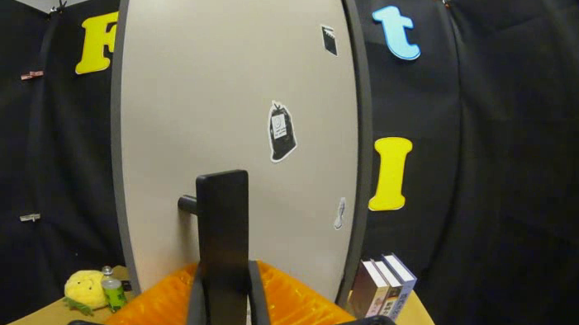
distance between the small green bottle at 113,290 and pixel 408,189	39.3 in
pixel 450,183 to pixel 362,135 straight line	31.1 in
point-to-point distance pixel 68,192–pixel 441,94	58.2 in
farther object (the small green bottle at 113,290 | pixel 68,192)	Pixel 68,192
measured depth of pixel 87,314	19.0 in
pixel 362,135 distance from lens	14.5 in
